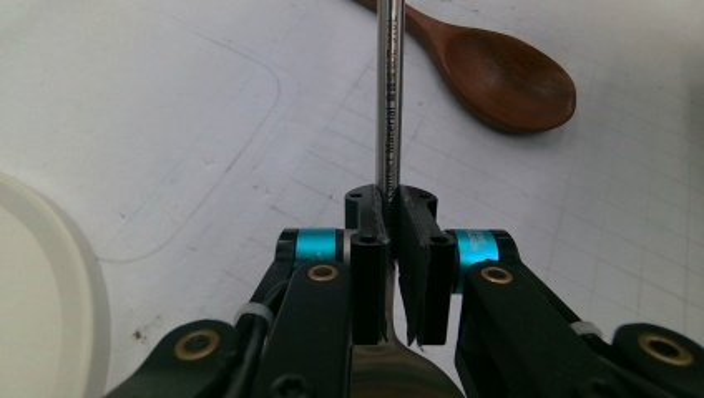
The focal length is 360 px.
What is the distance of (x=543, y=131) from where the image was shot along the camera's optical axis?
0.703ft

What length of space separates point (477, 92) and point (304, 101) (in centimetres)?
10.6

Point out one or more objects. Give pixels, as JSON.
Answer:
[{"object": "shaft", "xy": [387, 92]}]

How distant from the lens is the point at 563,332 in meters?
0.05

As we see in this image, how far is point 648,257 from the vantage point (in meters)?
0.20

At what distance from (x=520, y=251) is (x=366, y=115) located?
11.6 cm

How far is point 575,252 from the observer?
194 mm

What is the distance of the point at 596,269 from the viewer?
0.19 meters

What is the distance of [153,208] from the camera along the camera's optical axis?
0.18 metres

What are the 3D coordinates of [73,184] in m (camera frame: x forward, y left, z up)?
(0.180, 0.140, 0.007)

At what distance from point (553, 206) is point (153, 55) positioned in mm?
257

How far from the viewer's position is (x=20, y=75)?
205 millimetres

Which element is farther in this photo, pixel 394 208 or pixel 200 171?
pixel 200 171

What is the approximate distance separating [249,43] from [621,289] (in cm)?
26.1

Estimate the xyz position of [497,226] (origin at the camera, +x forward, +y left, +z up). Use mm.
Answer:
(196, -79, -15)

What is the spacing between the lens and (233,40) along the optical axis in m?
0.23

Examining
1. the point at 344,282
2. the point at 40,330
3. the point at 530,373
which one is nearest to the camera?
the point at 530,373

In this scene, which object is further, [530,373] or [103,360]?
[103,360]
